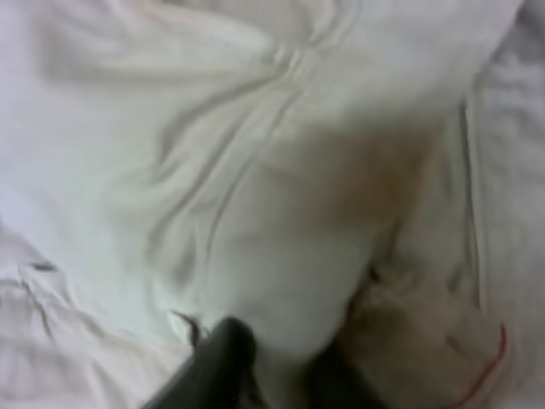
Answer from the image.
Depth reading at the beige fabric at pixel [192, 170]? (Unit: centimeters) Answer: 16.7cm
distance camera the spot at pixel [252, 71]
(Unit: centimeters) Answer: 16.1cm
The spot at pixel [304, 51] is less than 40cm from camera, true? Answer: Yes
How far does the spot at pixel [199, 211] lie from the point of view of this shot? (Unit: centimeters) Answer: 16.5cm
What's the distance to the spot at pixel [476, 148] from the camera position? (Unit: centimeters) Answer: 14.1cm
